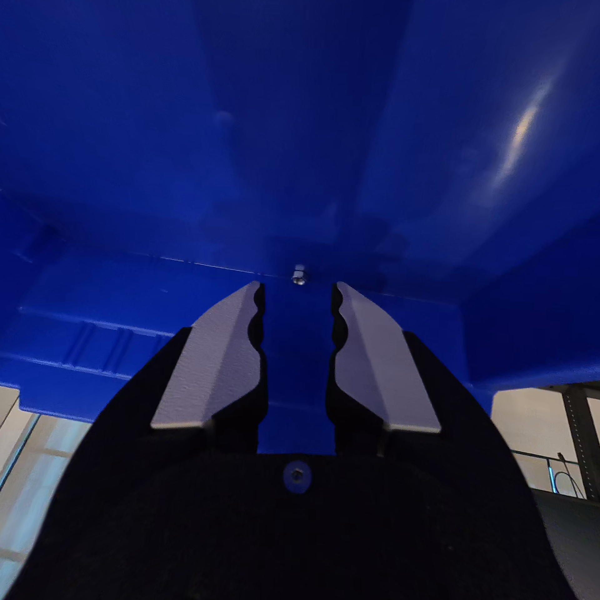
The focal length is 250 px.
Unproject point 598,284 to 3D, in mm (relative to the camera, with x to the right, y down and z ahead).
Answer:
(103, -5, 87)

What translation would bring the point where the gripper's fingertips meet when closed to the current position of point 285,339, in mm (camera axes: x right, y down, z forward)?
(-8, 31, 5)

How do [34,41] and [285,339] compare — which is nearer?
[34,41]

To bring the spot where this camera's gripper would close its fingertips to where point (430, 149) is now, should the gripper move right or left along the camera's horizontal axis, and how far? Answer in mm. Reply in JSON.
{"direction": "right", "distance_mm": 41}

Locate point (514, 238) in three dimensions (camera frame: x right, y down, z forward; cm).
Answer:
(8.8, -2.5, 10.3)

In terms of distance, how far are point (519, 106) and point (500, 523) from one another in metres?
0.094

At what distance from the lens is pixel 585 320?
9.0cm

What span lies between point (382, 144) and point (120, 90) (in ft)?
0.268

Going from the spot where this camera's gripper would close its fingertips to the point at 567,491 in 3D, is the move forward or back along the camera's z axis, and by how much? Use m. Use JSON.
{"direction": "forward", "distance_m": 1.684}

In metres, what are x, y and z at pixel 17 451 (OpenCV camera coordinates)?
(-2.361, 1.267, 2.103)

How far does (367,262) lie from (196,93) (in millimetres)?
97

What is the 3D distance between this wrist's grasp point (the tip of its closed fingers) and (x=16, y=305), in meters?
0.163

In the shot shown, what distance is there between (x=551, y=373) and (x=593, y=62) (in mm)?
101

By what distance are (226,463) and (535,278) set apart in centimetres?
13.8

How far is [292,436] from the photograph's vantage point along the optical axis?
0.133 meters

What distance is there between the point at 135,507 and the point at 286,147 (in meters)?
0.099

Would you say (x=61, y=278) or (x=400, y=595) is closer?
(x=400, y=595)

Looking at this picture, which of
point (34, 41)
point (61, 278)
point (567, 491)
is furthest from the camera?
point (567, 491)

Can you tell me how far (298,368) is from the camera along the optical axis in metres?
0.144

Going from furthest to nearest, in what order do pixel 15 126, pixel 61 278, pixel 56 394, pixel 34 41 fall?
pixel 61 278, pixel 56 394, pixel 15 126, pixel 34 41

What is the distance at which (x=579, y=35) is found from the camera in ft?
0.170

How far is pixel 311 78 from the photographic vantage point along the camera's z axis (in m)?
0.066

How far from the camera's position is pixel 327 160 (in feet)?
0.281

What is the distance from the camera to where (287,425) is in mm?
134

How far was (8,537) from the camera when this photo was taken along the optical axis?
190.6cm

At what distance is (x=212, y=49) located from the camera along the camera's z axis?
64 millimetres

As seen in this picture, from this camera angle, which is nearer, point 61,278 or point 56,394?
point 56,394
